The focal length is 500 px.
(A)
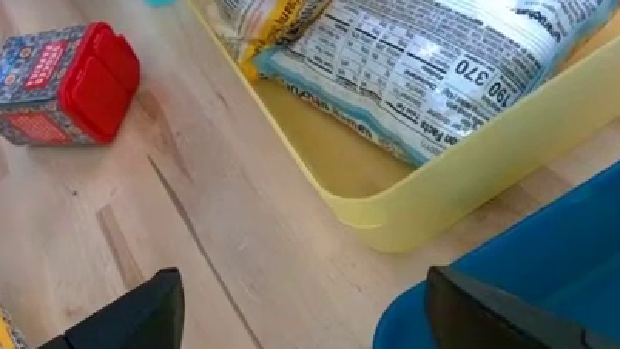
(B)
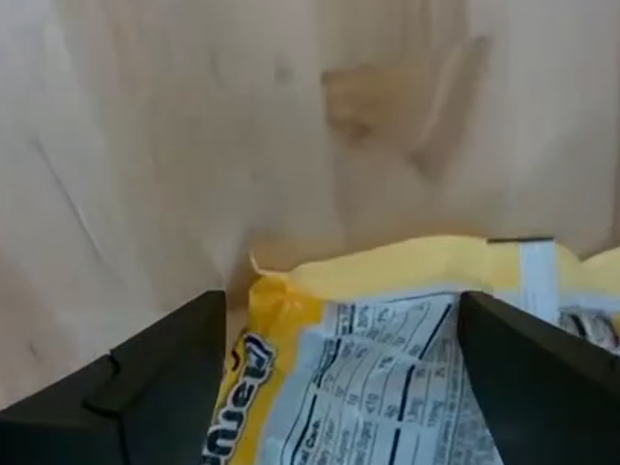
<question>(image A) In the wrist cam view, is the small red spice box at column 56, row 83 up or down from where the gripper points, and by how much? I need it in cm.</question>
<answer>2.3 cm up</answer>
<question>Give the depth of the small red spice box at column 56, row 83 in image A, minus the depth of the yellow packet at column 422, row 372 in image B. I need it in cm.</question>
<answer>18.5 cm</answer>
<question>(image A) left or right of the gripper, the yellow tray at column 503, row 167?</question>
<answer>right</answer>
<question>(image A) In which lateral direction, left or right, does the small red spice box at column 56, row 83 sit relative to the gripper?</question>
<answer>left</answer>
